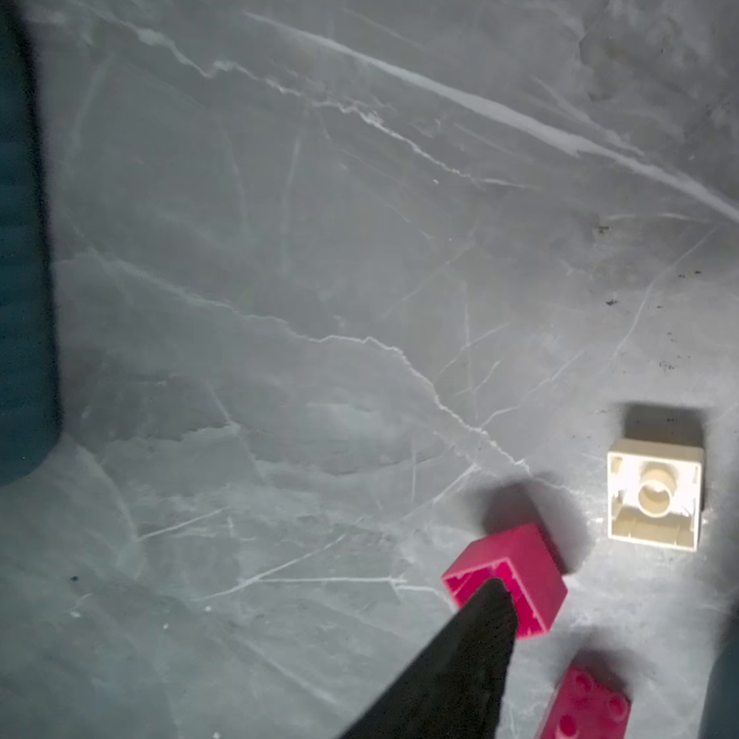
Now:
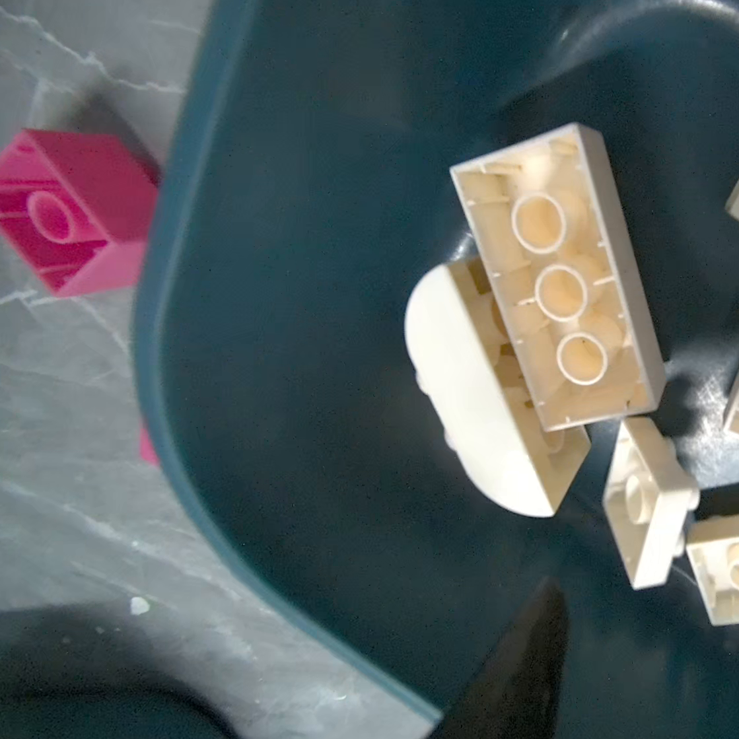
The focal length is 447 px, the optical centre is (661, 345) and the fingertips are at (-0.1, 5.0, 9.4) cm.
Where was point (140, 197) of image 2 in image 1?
[551, 576]
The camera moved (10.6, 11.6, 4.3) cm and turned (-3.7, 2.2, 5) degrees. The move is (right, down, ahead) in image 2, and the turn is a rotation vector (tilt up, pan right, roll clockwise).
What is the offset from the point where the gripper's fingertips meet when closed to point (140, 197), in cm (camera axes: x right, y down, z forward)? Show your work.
Same point in image 1: (551, 576)
Lens distortion: small
Corrected for the turn = (551, 576) rotated by (3.7, -2.2, -5) degrees = (555, 552)
Disparity in x = 555 - 140 = 415 px
Pixels from centre = 555 - 661 = -106 px
Depth = (focal length * move right - pixels from centre * move ahead) / disparity = (447 * 10.6 - (-106) * 4.3) / 415 = (4738.2 - (-455.8)) / 415 = 5194 / 415 = 12.5 cm
Right of the camera: about -14.7 cm
Down from the camera: about -3.9 cm
From the fingertips = (right, down, depth) - fingertips = (-14.7, -3.9, 12.5) - (-0.1, 5.0, 9.4) = (-14.6, -8.9, 3.1) cm
Between the fingers? no
